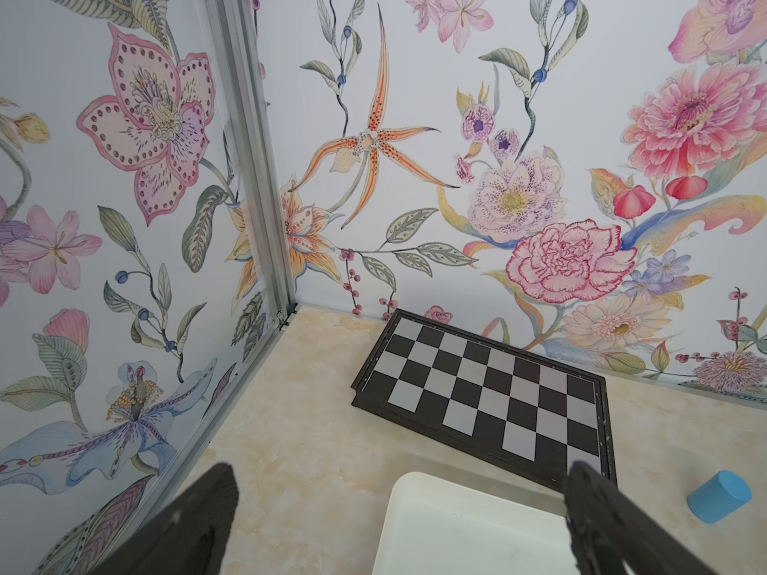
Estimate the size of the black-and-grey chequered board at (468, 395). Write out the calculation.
True size ≈ 31.2 cm
Edge pixels: (366, 361), (611, 444)
Size in the image = √((611 − 366)² + (444 − 361)²) = 259 px
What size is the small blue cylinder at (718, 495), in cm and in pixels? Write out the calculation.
True size ≈ 6.1 cm
Edge pixels: (693, 512), (743, 480)
Size in the image = √((743 − 693)² + (512 − 480)²) = 59 px
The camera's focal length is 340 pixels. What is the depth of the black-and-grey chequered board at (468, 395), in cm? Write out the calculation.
Depth = focal length × true size / size in the image = 340 × 31.2 / 259 = 41.0 cm
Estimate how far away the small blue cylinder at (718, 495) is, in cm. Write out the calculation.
Depth = focal length × true size / size in the image = 340 × 6.1 / 59 = 35.2 cm
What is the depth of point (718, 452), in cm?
43.7
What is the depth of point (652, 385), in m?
0.55
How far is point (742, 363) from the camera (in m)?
0.50
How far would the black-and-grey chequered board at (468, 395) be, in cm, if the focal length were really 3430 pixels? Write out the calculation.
Depth = focal length × true size / size in the image = 3430 × 31.2 / 259 = 413.2 cm
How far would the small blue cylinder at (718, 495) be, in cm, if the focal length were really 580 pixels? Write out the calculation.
Depth = focal length × true size / size in the image = 580 × 6.1 / 59 = 60.0 cm
